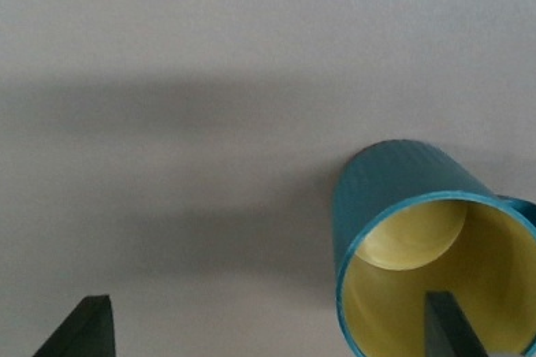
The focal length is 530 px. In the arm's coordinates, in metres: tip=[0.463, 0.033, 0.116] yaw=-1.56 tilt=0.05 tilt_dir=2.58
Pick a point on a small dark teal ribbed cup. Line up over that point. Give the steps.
Small dark teal ribbed cup: pixel (446, 266)
Where the gripper would land: (288, 186)
Offset right in the image: about 0.081 m
Offset up in the image: about -0.037 m
Image right, in the arm's axes = (cos(yaw), sin(yaw)) = (cos(-1.56), sin(-1.56)) = (0.011, -1.000)
Image up, in the arm's axes = (-sin(yaw), cos(yaw)) = (1.000, 0.011)
Move = offset right * image right + offset up * image up = 0.081 * (0.011, -1.000) + (-0.037) * (1.000, 0.011) = (-0.036, -0.081) m
Goal = tip + move = (0.463, 0.033) + (-0.036, -0.081) = (0.427, -0.048) m
Distance to move = sqrt((-0.036)^2 + (-0.081)^2) = 0.089 m
Lined up before the move (within 0.02 m)? 0.089 >= 0.02, so no
